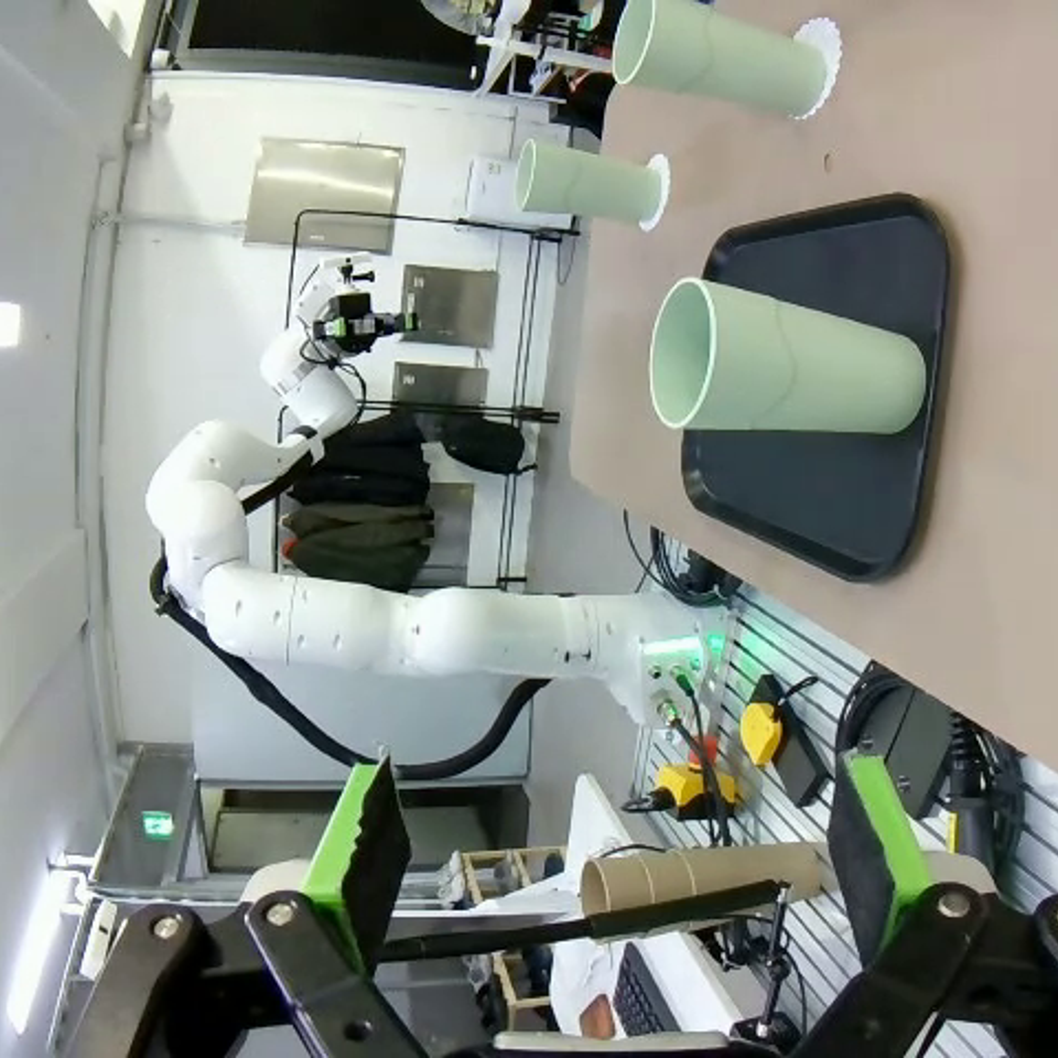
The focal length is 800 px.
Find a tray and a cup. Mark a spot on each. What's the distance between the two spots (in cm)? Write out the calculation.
Tray: pixel (829, 497), depth ~ 57.3 cm
Cup: pixel (741, 362), depth ~ 41.5 cm
Gap across the image ~ 11.2 cm
Depth gap = 57.3 - 41.5 = 15.8 cm
Total distance = sqrt(gap across the image**2 + depth gap**2) = sqrt(11.2**2 + 15.8**2) = 19.4 cm
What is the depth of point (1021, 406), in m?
0.40
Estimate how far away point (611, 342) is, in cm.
101.3
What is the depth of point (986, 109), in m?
0.40
